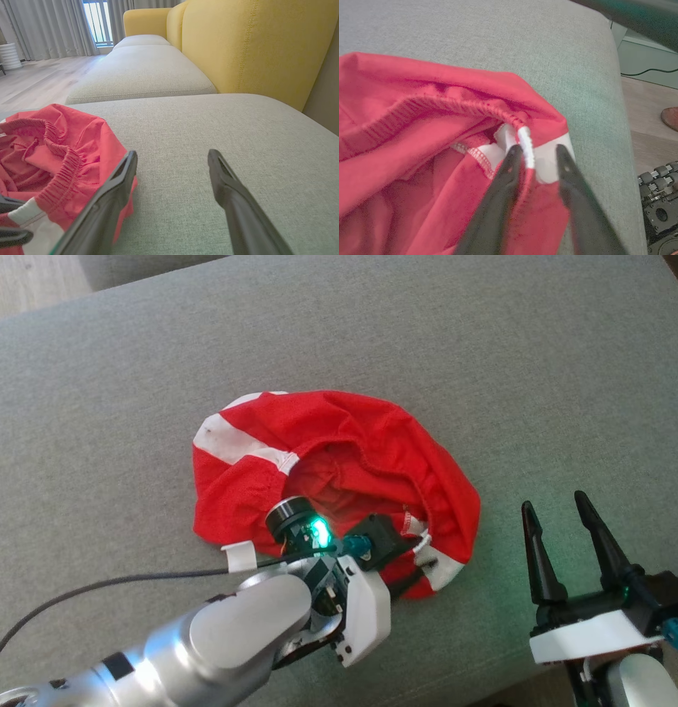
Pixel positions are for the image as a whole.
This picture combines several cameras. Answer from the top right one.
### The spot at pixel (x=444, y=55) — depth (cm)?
roughly 21.8 cm

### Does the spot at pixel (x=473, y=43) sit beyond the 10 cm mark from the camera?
yes

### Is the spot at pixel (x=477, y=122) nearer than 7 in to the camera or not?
yes

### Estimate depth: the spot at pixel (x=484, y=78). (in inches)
roughly 5.4 in

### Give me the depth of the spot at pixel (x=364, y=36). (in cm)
roughly 23.7 cm

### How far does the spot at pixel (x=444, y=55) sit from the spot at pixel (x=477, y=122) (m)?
roughly 0.124 m

